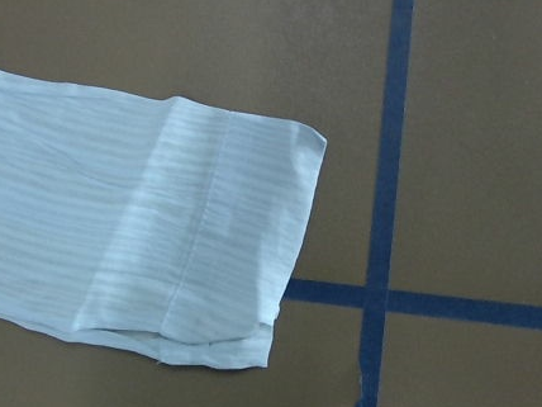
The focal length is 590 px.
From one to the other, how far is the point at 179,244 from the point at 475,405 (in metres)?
0.150

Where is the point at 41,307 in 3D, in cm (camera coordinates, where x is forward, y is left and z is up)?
(27.2, 11.0, -5.0)

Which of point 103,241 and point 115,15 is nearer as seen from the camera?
point 103,241

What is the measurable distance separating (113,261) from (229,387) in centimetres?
8.0

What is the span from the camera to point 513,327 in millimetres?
265

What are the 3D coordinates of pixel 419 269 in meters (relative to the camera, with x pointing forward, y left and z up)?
(0.270, -0.067, -0.030)

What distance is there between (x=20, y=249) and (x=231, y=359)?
0.379ft

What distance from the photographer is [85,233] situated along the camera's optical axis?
0.276 meters

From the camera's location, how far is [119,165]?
28.2cm

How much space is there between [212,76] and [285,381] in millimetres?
149

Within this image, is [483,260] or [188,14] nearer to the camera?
[483,260]

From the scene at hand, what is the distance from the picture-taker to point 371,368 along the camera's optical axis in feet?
0.866

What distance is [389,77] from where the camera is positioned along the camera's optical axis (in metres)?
0.285

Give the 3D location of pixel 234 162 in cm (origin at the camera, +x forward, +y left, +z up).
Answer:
(28.1, 1.7, 1.9)

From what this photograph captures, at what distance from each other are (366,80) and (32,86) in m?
0.167

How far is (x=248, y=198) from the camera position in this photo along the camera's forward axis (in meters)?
0.277

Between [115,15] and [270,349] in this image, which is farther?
[115,15]

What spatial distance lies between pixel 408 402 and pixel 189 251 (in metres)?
0.119

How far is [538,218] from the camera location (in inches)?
10.71

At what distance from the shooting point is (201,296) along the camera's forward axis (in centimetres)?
26.9

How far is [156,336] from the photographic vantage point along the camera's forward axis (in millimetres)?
268
